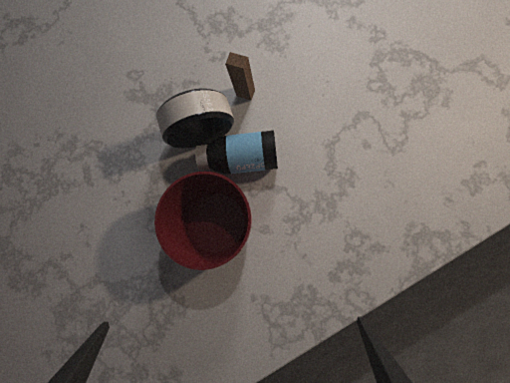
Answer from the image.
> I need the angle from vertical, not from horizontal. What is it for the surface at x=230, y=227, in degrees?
90
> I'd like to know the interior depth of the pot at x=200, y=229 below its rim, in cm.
6
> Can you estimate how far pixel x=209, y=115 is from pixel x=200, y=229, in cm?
14
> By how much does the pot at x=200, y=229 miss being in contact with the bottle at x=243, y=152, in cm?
1
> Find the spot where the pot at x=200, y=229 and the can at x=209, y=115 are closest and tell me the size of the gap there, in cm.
5
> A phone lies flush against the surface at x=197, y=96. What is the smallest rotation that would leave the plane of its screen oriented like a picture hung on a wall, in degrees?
69
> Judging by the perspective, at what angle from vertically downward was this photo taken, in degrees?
10
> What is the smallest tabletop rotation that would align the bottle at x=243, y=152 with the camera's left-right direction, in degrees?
5
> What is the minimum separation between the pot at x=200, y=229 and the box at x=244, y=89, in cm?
11
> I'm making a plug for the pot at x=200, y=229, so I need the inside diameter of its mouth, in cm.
10
